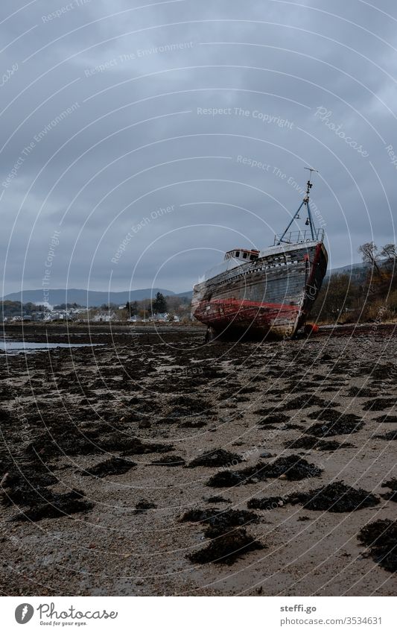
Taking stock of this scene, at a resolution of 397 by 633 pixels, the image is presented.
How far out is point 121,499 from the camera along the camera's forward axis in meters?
7.19

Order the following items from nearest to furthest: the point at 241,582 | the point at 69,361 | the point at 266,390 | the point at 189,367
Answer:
1. the point at 241,582
2. the point at 266,390
3. the point at 189,367
4. the point at 69,361

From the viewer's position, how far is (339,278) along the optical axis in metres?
73.4

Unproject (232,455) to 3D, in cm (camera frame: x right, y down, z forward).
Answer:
(64, 265, 874)

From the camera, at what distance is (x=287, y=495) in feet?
22.2

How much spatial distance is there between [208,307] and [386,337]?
707 inches

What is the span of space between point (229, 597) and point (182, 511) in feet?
7.31

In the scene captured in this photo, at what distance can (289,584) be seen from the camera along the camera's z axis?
14.9 ft

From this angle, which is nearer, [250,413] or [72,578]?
[72,578]

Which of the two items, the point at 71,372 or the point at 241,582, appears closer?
the point at 241,582

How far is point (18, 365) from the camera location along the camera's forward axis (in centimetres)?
2739

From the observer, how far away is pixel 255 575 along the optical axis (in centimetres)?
475

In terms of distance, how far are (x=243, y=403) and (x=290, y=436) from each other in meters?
3.94

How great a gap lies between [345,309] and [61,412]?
54299 mm

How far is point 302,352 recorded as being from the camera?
1027 inches

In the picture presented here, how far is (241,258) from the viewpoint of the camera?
39.8 m

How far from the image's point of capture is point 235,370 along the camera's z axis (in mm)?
21125

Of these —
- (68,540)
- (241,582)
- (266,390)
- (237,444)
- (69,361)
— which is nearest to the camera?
(241,582)

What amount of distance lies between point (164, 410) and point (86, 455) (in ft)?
13.9

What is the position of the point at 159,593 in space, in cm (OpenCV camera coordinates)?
(-40, 277, 458)

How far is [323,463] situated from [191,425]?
4.41 m

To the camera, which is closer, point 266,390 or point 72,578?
point 72,578

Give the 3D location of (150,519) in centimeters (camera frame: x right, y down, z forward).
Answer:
(-66, 282, 636)
